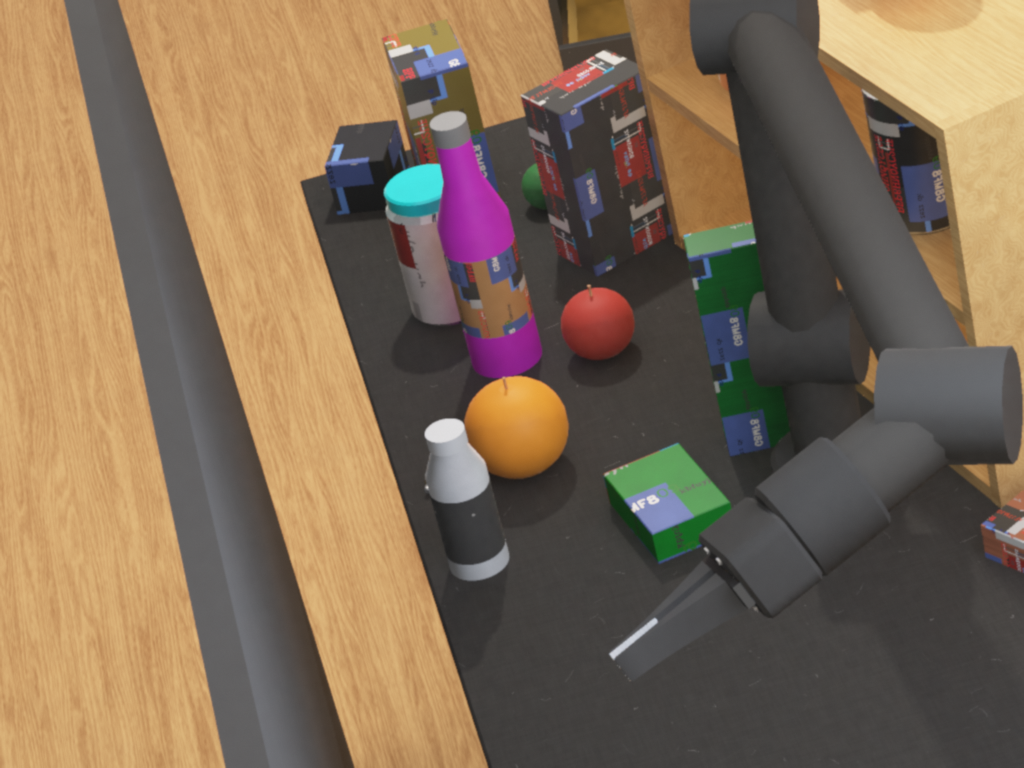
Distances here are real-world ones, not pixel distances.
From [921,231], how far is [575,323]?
35.5 cm

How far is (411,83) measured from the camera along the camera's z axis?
2.824 m

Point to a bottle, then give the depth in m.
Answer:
[464, 503], 2.413 m

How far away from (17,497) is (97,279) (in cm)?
49.5

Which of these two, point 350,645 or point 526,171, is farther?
point 350,645

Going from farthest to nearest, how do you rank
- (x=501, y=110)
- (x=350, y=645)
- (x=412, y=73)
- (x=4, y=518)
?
(x=501, y=110), (x=4, y=518), (x=350, y=645), (x=412, y=73)

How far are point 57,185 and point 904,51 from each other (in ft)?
8.183

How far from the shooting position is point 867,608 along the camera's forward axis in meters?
2.327

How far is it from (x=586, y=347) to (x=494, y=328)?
3.05 inches

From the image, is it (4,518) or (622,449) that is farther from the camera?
(4,518)

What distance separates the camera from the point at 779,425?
2.504 m

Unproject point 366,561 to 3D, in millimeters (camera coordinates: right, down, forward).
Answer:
(-168, 205, 3711)

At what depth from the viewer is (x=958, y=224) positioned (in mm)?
2254

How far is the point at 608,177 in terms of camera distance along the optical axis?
2.743 metres

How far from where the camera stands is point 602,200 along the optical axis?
9.016 feet

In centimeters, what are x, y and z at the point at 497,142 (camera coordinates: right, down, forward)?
(-1.4, -22.6, 300.9)

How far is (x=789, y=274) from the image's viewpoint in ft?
7.632

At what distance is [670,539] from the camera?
2415 millimetres
